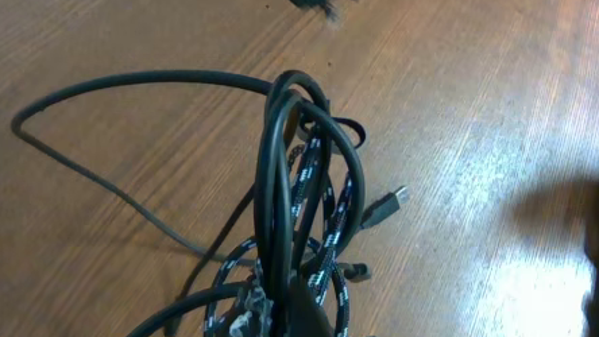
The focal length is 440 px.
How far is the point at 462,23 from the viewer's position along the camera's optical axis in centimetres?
45.8

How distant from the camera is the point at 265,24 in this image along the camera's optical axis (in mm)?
408

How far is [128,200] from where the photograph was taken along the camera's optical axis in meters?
0.314

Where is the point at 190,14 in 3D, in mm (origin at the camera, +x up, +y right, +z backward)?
(144, -101, -397)

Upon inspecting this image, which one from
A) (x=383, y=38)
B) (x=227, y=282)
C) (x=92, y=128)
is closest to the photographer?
(x=227, y=282)

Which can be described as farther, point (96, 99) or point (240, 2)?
point (240, 2)

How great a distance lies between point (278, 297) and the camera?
0.083 meters

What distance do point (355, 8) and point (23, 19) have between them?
307 mm

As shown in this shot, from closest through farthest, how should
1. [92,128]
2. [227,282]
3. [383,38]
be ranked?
1. [227,282]
2. [92,128]
3. [383,38]

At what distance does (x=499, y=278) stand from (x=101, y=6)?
40.8cm

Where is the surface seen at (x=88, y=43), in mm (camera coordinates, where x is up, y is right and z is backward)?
(107, -182, -365)

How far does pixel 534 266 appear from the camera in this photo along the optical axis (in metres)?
0.355

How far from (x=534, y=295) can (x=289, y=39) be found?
11.63 inches

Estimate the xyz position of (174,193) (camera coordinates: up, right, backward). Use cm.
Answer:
(-1.8, -9.3, -32.5)

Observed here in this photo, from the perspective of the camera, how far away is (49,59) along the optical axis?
0.351m

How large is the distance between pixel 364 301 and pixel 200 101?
0.663 feet

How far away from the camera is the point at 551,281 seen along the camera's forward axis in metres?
0.353

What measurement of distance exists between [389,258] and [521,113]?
0.205 m

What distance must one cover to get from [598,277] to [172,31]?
414 mm

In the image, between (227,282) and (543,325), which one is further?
(543,325)

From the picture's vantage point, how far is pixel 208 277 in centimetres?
30.4

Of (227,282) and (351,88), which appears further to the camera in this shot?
(351,88)

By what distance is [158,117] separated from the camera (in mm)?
348
